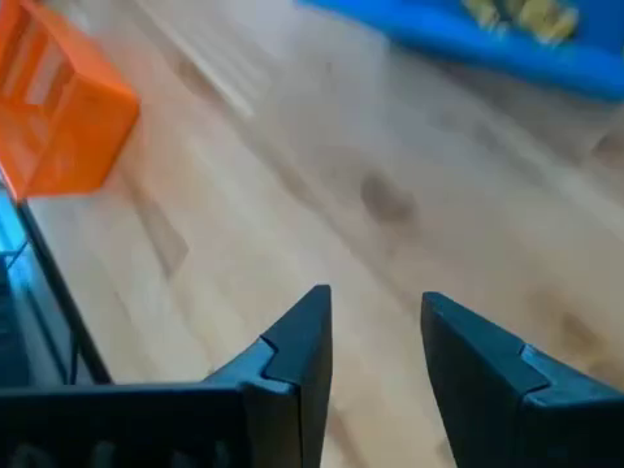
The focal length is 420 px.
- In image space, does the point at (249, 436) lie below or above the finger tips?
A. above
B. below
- B
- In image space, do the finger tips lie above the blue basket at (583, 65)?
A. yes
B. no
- B
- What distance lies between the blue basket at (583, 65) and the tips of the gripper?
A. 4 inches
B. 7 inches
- A
